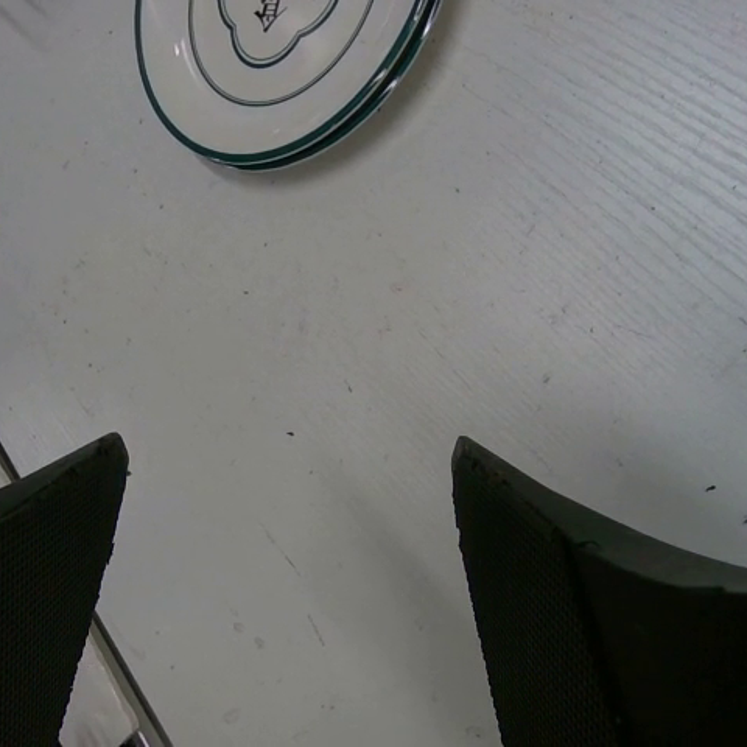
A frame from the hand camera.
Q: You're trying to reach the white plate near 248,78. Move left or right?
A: left
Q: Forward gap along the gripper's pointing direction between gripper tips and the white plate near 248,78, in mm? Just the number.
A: 234
